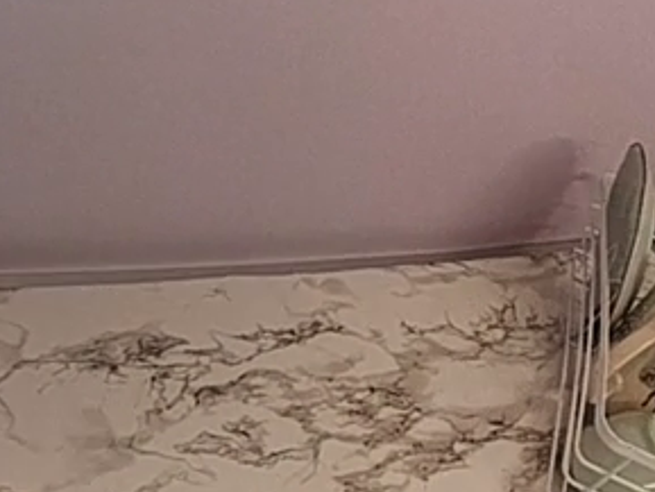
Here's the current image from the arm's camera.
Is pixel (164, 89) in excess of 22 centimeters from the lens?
yes
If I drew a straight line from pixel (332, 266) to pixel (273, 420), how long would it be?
19.9 centimeters
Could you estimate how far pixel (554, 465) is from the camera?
61.4 centimeters
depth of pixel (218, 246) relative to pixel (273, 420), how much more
10.7 centimeters
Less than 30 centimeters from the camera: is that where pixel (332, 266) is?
no
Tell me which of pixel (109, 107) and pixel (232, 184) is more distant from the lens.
pixel (232, 184)
